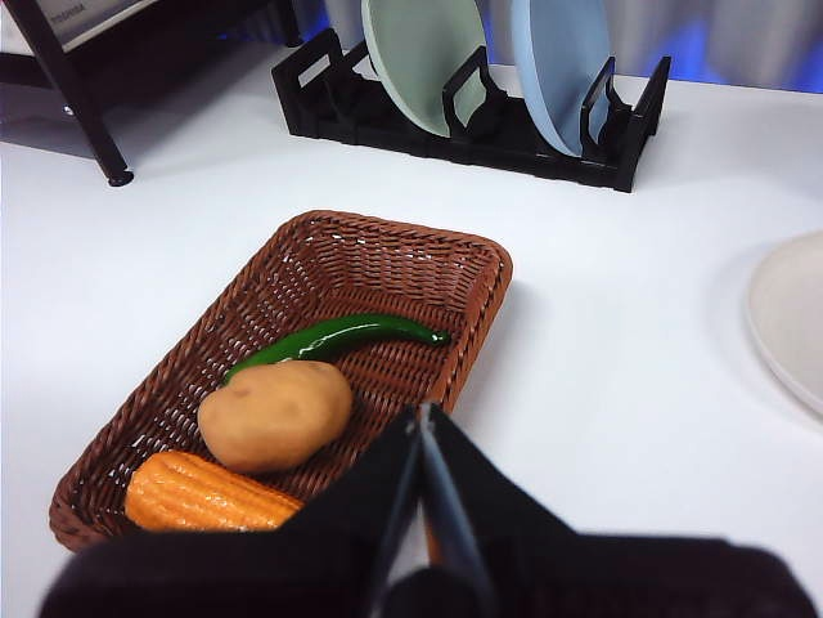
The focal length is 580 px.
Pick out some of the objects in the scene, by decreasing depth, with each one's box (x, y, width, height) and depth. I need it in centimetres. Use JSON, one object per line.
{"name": "black dish rack", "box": [271, 28, 400, 164], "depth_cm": 74.1}
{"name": "light green plate", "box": [361, 0, 125, 136], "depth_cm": 63.3}
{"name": "light blue plate", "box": [512, 0, 99, 157], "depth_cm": 57.4}
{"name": "brown wicker basket", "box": [50, 211, 462, 339], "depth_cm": 49.7}
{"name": "white plate", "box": [747, 232, 76, 183], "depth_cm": 44.8}
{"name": "green chili pepper", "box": [224, 314, 226, 70], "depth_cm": 42.1}
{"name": "brown potato", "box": [198, 360, 154, 114], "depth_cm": 34.5}
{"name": "orange corn cob", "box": [125, 451, 177, 81], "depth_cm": 32.6}

